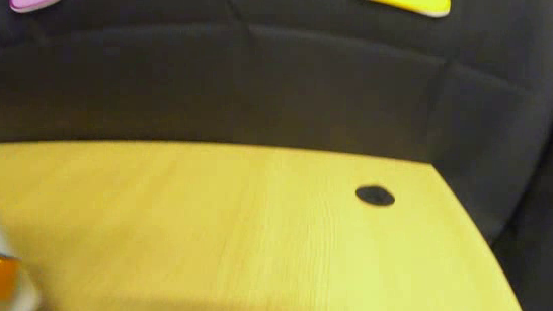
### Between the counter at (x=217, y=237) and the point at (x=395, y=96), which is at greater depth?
the point at (x=395, y=96)

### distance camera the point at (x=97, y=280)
25.3 cm

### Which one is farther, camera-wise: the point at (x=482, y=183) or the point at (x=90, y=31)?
the point at (x=482, y=183)

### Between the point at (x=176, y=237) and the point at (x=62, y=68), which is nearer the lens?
the point at (x=176, y=237)

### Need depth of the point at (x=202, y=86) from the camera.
49.6 cm

